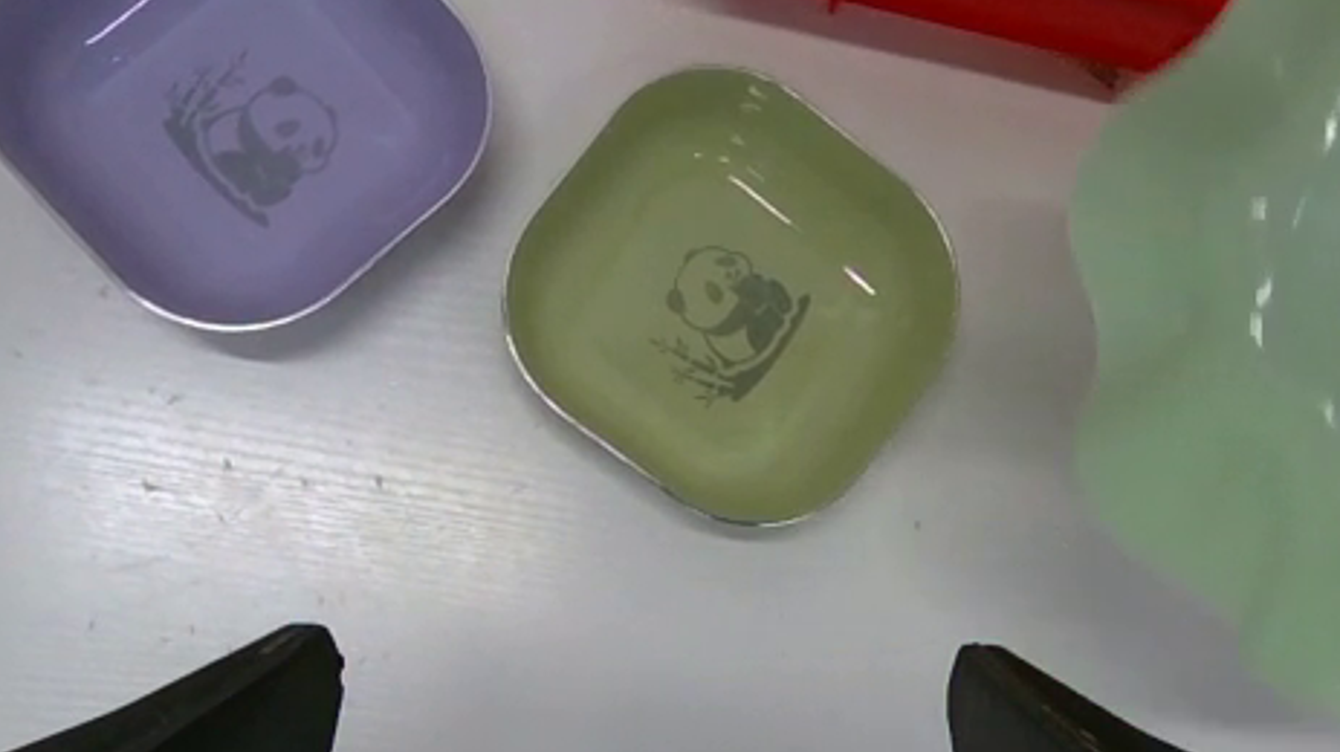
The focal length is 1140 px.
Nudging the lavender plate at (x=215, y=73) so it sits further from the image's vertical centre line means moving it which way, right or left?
left
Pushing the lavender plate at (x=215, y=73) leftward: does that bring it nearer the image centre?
no
